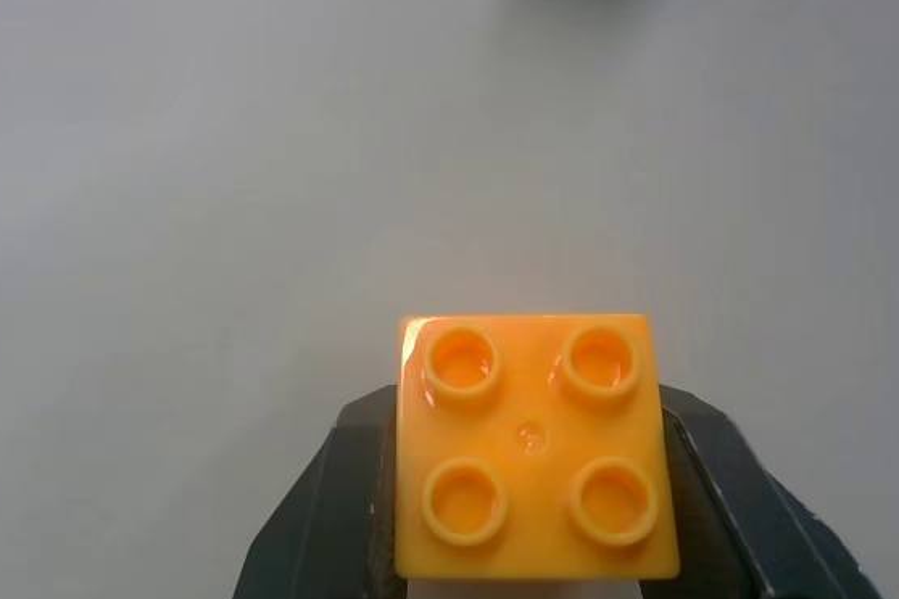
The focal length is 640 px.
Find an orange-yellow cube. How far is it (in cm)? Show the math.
Pixel: (534, 477)
Endpoints: (397, 447), (662, 447)
Size in the image = 662 − 397 = 265 px
True size ≈ 3.3 cm
Distance from the camera = focal length × true size / size in the image = 640 × 3.3 / 265 = 8.0 cm
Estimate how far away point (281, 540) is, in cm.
6.5
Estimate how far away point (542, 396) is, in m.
0.080
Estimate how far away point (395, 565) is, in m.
0.075
